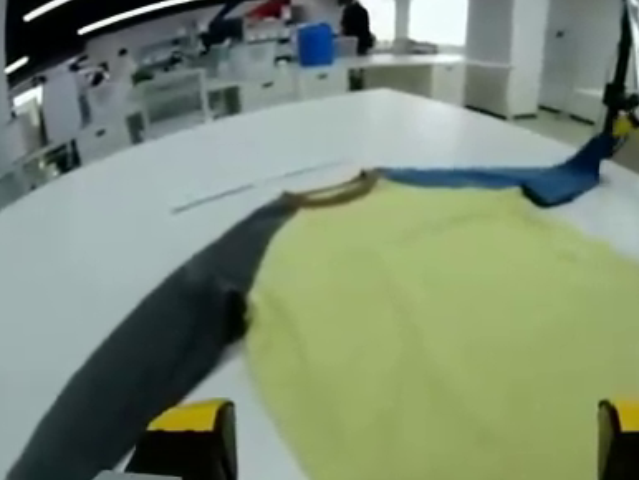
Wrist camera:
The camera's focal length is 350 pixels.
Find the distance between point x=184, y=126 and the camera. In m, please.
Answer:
2.095 meters
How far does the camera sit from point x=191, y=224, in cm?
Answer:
43.5 centimeters
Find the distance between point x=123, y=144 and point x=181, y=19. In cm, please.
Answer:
454.9 centimeters
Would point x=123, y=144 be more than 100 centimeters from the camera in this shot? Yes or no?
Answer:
yes
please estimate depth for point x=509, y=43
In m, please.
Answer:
3.215 meters
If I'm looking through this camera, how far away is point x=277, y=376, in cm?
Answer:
22.5 centimeters
